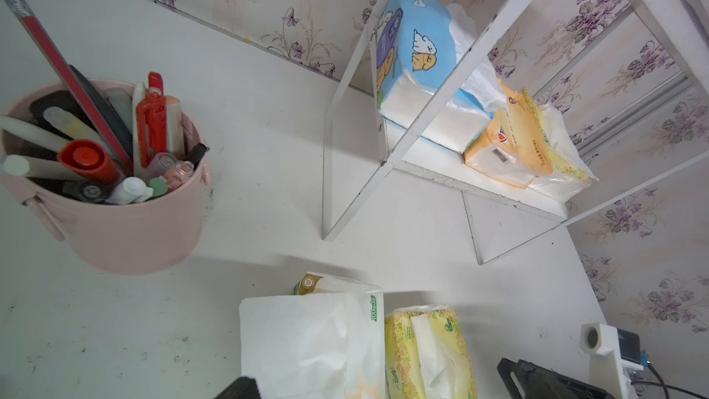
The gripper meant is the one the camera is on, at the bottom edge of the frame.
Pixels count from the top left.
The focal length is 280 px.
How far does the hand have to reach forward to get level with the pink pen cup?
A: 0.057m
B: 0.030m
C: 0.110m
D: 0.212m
C
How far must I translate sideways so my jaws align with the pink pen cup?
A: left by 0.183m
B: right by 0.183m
A
